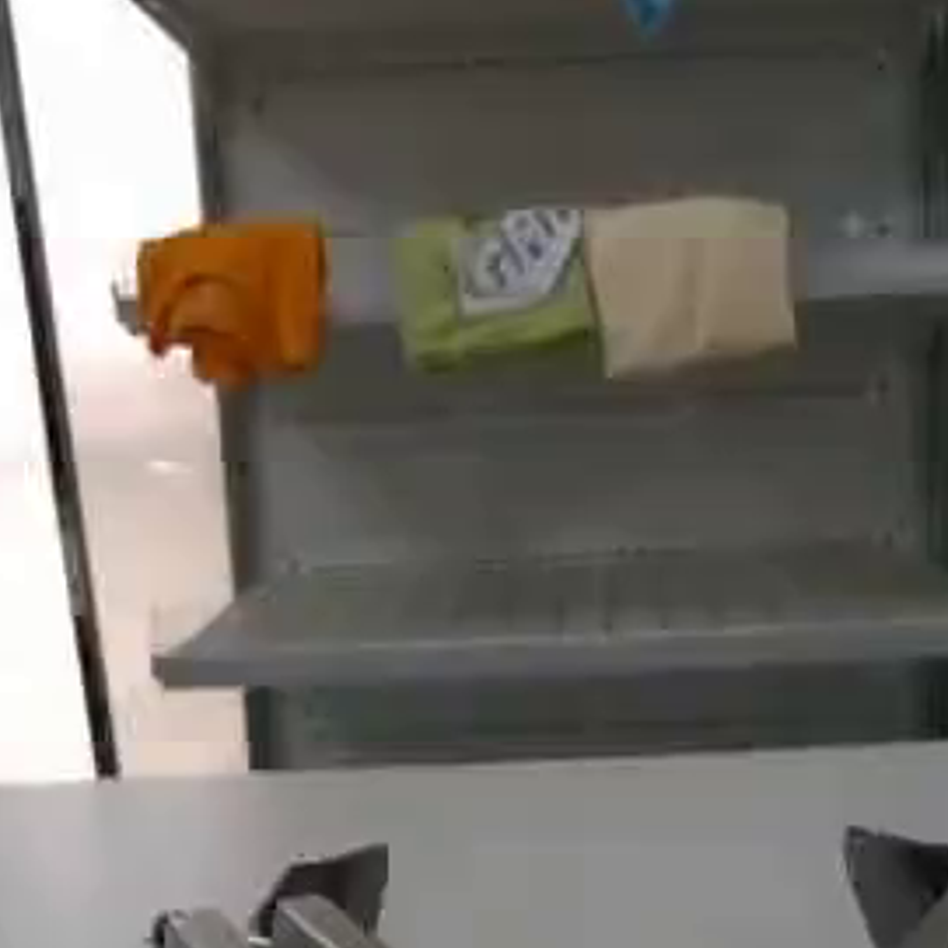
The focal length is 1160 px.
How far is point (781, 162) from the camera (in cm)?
147.5
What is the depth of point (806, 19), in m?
1.407
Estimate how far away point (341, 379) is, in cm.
152.0
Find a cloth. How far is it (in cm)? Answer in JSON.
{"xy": [690, 253], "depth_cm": 112.1}
